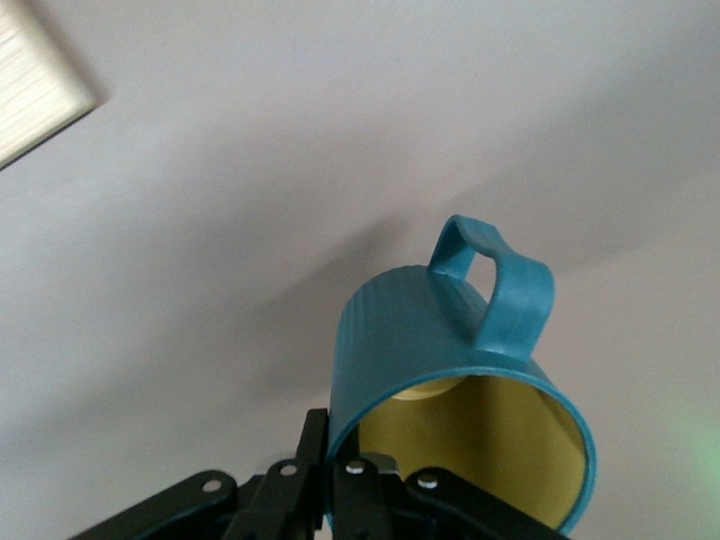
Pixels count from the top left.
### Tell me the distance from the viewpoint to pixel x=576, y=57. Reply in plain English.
It's 0.237m away.

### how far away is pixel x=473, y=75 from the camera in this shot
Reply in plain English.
Approximately 0.242m.

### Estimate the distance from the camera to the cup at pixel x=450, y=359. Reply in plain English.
Looks like 0.116m.

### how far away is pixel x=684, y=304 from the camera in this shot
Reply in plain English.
It's about 0.311m away.

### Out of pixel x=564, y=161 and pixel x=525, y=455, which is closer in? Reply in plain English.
Pixel x=525, y=455 is closer.

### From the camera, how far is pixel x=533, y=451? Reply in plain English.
Depth: 0.158m.

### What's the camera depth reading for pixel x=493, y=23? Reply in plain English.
Maybe 0.230m.

